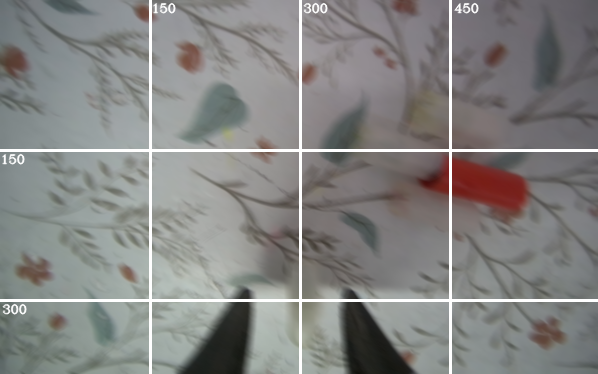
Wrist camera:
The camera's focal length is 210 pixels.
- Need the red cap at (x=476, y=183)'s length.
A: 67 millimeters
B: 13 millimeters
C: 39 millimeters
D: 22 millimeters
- C: 39 millimeters
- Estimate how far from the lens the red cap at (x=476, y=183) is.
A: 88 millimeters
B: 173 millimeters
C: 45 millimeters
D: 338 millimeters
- A: 88 millimeters
